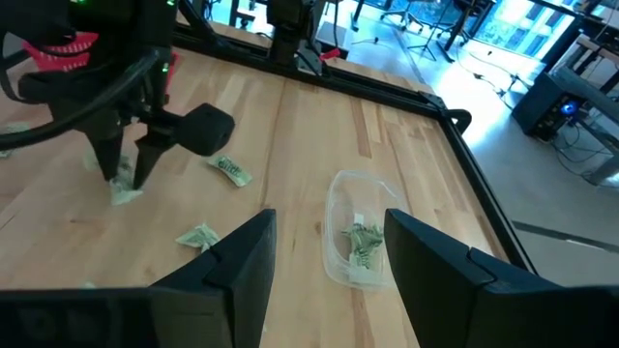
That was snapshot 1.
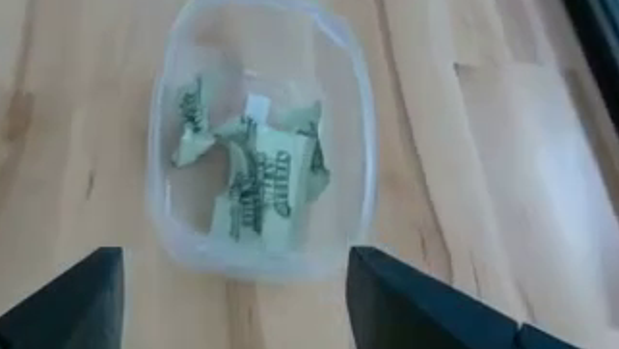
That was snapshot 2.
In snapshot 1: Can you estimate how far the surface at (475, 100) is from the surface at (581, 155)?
1.07 meters.
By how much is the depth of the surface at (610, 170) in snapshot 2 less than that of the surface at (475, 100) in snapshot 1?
2.93 meters.
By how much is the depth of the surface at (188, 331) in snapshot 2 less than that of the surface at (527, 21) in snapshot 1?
3.68 meters.
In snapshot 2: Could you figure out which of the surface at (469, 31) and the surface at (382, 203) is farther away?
The surface at (469, 31).
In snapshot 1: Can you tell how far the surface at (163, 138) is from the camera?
0.31 meters.
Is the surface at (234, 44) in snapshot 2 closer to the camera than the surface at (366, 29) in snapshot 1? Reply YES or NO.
YES.
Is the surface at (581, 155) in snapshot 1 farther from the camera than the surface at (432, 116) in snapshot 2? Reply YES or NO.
YES.
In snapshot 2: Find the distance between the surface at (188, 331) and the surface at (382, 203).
0.12 meters.
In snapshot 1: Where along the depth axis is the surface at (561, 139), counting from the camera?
3.10 meters.
